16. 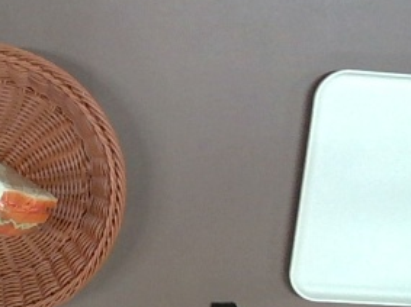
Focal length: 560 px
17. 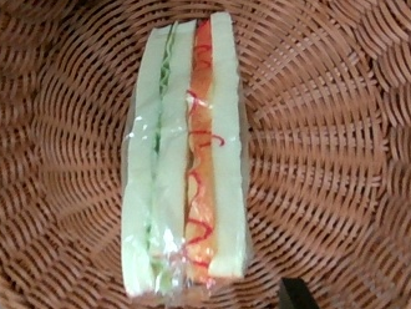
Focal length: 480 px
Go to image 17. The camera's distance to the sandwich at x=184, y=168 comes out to 20 centimeters.
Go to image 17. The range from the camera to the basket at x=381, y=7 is 23 centimeters.
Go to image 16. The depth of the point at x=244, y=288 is 67 centimeters.
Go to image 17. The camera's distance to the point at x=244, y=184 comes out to 21 centimeters.
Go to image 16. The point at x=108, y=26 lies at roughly 58 centimeters from the camera.
